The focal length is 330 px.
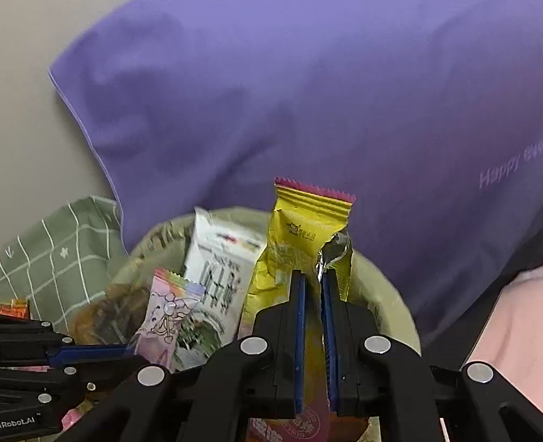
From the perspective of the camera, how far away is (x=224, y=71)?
0.838 ft

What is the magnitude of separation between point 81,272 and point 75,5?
296 millimetres

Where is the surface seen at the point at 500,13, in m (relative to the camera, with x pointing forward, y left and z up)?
(0.320, -0.322, 0.296)

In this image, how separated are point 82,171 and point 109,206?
0.067m

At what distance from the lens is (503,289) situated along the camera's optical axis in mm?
466

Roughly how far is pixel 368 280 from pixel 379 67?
20.6 cm

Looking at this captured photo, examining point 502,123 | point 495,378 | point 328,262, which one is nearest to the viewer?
point 495,378

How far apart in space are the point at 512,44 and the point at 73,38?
561 mm

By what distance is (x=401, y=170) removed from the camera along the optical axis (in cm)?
32.5

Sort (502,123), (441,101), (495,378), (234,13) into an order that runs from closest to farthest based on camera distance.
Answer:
(495,378) < (234,13) < (441,101) < (502,123)

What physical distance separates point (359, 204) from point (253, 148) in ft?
0.405

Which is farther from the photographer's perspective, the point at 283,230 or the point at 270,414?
the point at 283,230

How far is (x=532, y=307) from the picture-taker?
0.416 metres

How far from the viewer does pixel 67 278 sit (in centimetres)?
33.5

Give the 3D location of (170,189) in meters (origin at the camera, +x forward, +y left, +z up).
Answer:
(0.291, 0.092, 0.028)

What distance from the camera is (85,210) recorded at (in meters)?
0.381

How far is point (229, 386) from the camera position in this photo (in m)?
0.069

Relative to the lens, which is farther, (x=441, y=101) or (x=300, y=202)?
(x=441, y=101)

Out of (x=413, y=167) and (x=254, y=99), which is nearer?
(x=254, y=99)

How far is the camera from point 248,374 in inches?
3.00

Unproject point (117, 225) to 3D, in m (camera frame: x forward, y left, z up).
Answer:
(0.361, 0.183, -0.008)

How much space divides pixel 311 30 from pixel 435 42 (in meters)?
0.144

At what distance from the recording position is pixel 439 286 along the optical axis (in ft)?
1.377
